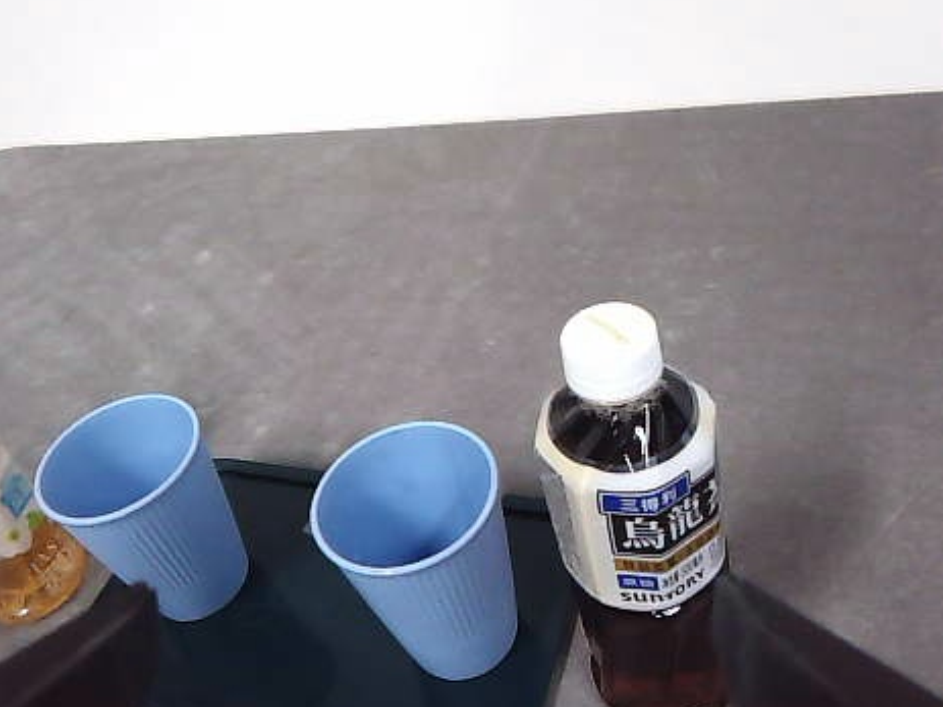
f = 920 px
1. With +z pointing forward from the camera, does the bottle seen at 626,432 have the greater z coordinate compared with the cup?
No
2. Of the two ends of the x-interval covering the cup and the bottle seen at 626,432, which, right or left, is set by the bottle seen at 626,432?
Right
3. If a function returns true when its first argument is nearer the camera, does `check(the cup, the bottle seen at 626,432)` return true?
No
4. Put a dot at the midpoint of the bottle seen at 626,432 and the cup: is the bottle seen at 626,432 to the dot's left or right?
Right
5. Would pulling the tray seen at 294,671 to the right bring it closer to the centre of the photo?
Yes
